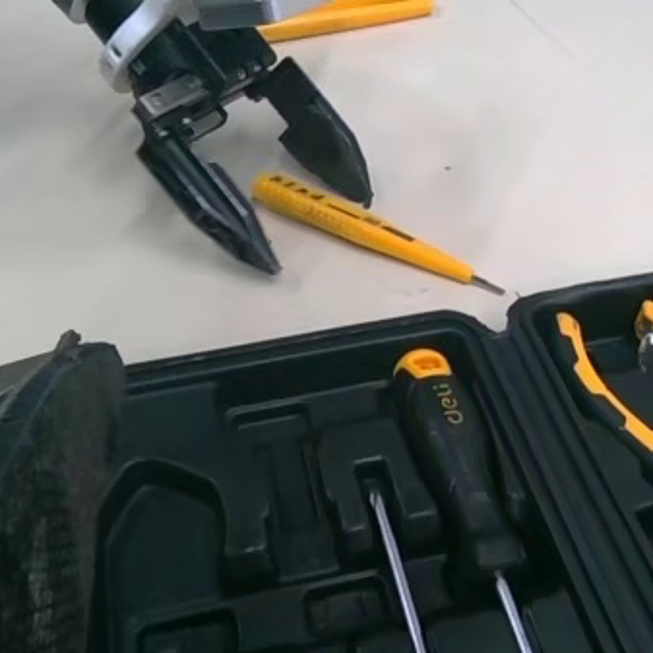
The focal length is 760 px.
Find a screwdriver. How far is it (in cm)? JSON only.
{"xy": [440, 413], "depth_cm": 24.2}
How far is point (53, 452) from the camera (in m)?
0.074
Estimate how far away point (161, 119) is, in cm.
30.3
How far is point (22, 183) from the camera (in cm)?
35.7
